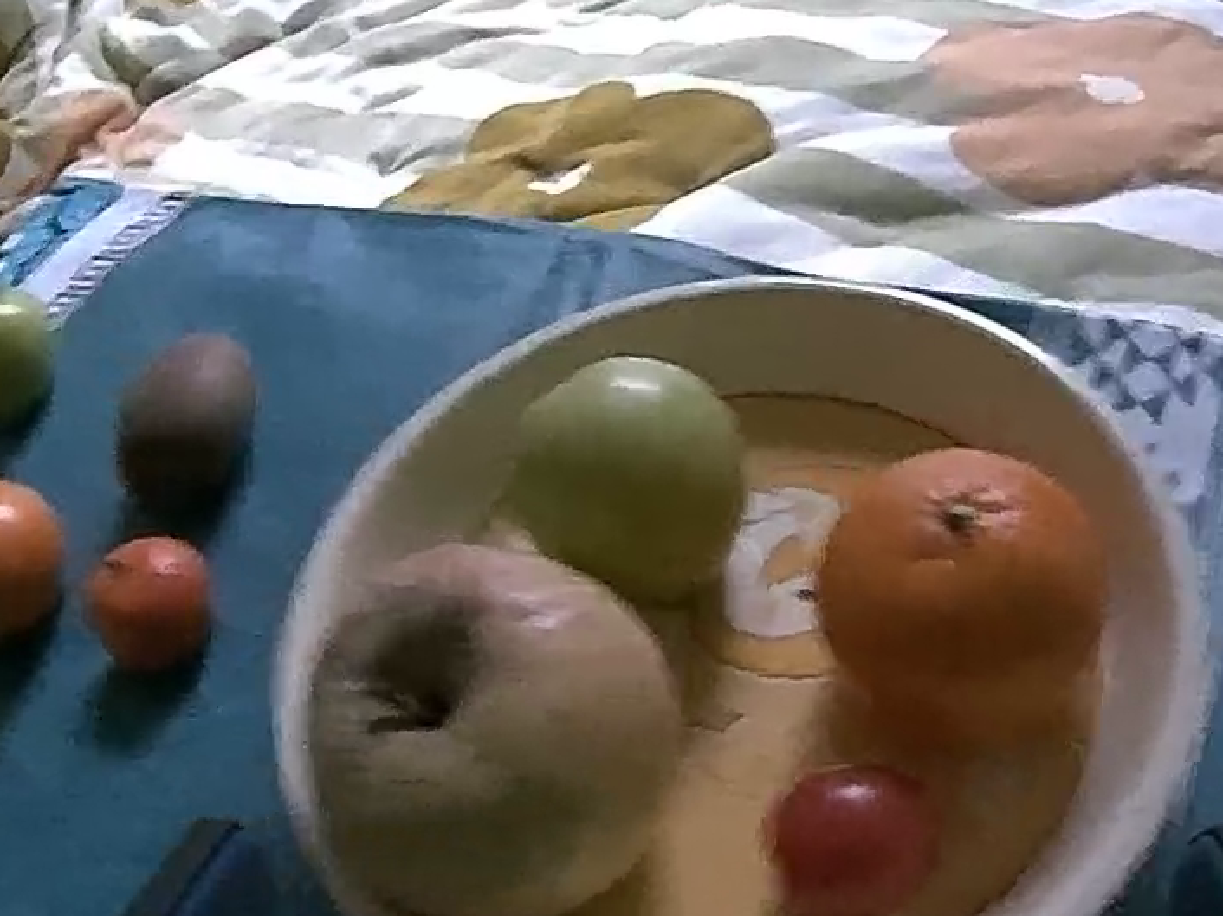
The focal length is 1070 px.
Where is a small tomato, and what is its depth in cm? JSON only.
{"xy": [853, 840], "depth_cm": 18.5}
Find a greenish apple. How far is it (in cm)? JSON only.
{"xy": [631, 477], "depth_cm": 22.2}
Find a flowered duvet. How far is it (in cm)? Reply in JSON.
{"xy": [887, 113], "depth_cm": 70.6}
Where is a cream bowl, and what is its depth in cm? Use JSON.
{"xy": [1147, 598], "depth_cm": 20.8}
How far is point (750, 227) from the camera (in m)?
0.649
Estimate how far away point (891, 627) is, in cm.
19.3
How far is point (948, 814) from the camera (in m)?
0.206
